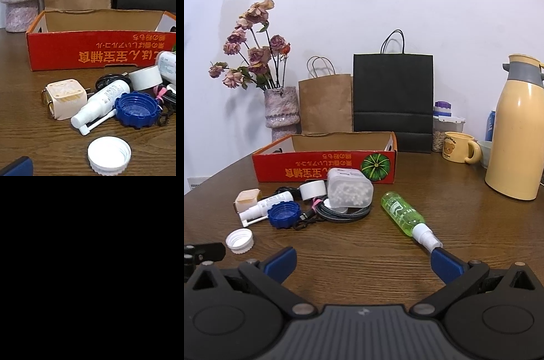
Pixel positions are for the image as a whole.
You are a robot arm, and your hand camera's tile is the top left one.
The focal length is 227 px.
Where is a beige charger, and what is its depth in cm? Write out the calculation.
Location: (64, 99)
Edges: (45, 104), (87, 94)
Apparent span = √((87 - 45)² + (104 - 94)²) = 43 px
Actual span ≈ 5.1 cm
Depth = focal length · actual span / apparent span = 227 · 5.1 / 43 = 26.9 cm
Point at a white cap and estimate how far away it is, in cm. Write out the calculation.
Location: (109, 156)
Edges: (87, 156), (131, 156)
Apparent span = 131 - 87 = 44 px
Actual span ≈ 4.1 cm
Depth = focal length · actual span / apparent span = 227 · 4.1 / 44 = 21.2 cm
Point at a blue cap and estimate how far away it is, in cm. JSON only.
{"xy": [136, 109], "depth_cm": 27.4}
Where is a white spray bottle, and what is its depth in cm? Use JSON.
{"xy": [101, 102], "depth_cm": 26.6}
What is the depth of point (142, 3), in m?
0.604
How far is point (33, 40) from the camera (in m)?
0.356
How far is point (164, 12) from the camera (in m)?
0.571
